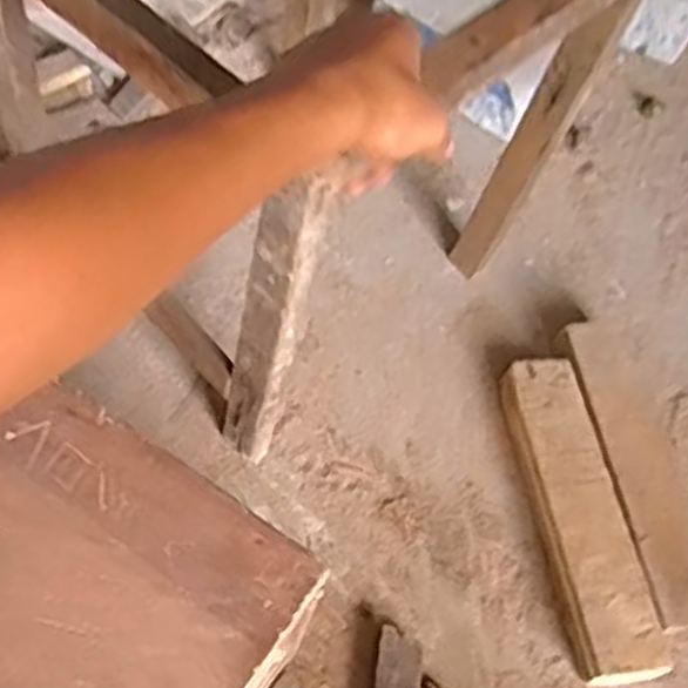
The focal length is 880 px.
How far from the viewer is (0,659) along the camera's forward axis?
41.8 centimetres

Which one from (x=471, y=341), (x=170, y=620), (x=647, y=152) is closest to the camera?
(x=170, y=620)

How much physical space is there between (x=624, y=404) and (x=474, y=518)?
0.518 feet

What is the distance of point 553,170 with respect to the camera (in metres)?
0.948

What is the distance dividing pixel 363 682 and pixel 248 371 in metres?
0.248

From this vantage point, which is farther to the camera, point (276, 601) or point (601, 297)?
point (601, 297)

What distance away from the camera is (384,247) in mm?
872

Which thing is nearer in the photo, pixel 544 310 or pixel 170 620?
pixel 170 620

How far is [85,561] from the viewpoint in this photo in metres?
0.452

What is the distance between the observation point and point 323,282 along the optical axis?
835 millimetres

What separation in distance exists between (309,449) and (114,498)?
0.945 ft

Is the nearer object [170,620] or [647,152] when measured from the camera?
[170,620]

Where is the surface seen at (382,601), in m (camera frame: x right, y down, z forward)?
(0.029, 0.203, 0.683)

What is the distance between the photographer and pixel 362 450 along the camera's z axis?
2.474ft

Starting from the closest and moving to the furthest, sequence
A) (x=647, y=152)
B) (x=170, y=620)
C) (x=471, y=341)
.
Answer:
(x=170, y=620) → (x=471, y=341) → (x=647, y=152)

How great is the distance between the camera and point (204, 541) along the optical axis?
18.49 inches

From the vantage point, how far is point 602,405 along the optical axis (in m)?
0.767

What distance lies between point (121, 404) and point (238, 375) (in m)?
0.158

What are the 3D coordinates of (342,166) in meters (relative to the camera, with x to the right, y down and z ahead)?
(-0.003, -0.089, 0.471)

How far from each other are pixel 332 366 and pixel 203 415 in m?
0.124

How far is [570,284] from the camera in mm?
884

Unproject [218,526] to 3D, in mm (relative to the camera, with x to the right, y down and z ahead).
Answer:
(-69, 102, 476)

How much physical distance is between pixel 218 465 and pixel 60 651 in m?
0.309
